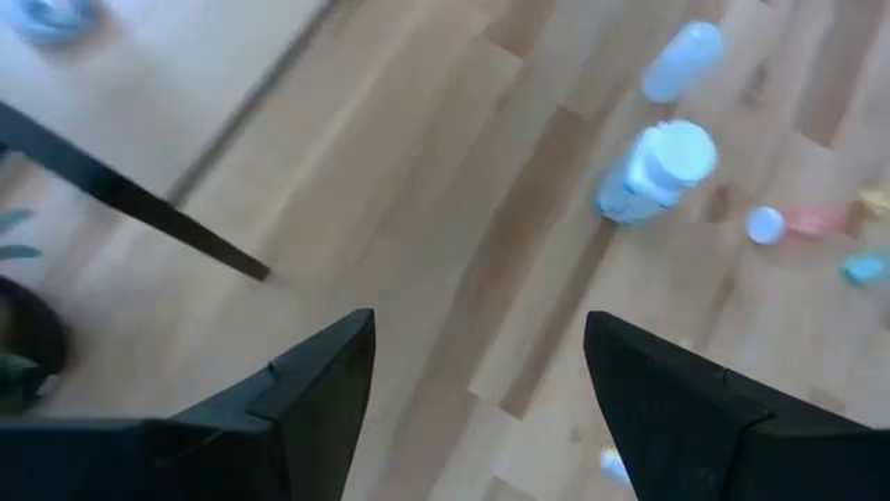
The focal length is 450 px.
If this photo were printed on thin paper and viewed from the front, which side would the white jar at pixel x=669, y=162 be on, right or left?
A: left B: right

B

Which direction, right or left, do you sweep the white jar to get it farther from the gripper, as the camera sees it?
A: right B: left

A

Which vertical edge of the frame is not the closest one to the white cap at pixel x=765, y=217, left or right?
A: right B: left

B

Poking the white cap at pixel x=765, y=217 so it moves toward the image's vertical centre line: right or left side?
A: right B: left

A

After mirroring the image top-to-bottom, is the white-capped bottle at pixel x=690, y=54 on the right or left side?
A: right B: left

A

